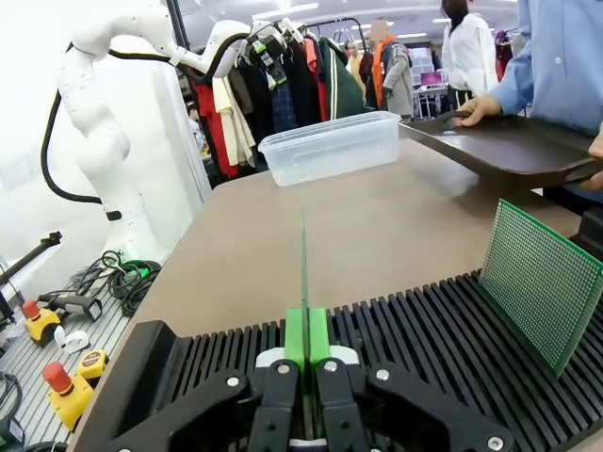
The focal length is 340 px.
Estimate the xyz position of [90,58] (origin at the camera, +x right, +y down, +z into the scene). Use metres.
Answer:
(-0.556, -0.460, 0.687)

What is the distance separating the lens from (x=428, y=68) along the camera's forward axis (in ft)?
24.072

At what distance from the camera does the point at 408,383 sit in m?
0.095

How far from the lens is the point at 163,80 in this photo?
5.943 ft

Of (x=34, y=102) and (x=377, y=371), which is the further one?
(x=34, y=102)

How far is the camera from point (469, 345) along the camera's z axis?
201mm

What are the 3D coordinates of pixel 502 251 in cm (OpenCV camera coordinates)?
(15.4, 1.4, 22.9)

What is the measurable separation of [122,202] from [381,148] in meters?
0.659

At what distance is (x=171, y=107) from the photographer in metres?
1.901

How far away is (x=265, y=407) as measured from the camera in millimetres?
88

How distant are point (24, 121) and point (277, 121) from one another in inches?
66.92

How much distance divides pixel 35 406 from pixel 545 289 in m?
0.723

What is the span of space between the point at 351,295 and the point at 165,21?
2.855 feet

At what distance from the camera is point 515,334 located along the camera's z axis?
19.5 cm

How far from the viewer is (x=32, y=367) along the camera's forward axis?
0.510 meters

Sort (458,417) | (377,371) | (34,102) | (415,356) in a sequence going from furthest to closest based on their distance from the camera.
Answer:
(34,102) → (415,356) → (377,371) → (458,417)

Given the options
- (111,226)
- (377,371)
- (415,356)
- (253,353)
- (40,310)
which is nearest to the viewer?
(377,371)

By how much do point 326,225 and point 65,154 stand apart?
1.949 meters

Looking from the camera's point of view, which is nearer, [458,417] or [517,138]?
[458,417]

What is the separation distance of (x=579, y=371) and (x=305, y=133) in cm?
83.2

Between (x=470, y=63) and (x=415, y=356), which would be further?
(x=470, y=63)

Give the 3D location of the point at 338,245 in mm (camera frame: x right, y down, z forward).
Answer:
(47, 16, 436)

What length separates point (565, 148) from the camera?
428 mm
